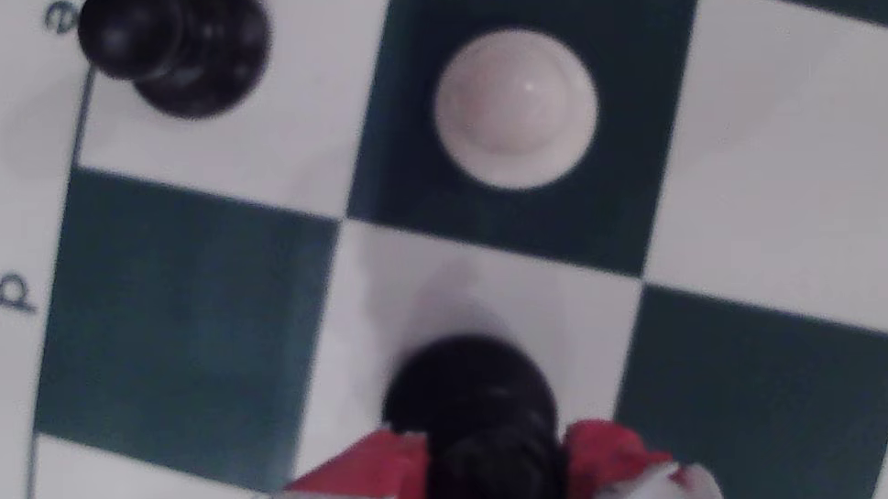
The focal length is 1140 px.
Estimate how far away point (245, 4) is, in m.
0.13
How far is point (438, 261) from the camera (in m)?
0.14
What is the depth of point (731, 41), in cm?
13.4
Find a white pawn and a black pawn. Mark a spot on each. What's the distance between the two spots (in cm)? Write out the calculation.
White pawn: at (513, 107), depth ~ 12.8 cm
Black pawn: at (181, 39), depth ~ 11.5 cm
Gap across the image ~ 3.6 cm
Depth gap = 12.8 - 11.5 = 1.3 cm
Straight-line distance = sqrt(gap across the image**2 + depth gap**2) = sqrt(3.6**2 + 1.3**2) = 3.8 cm
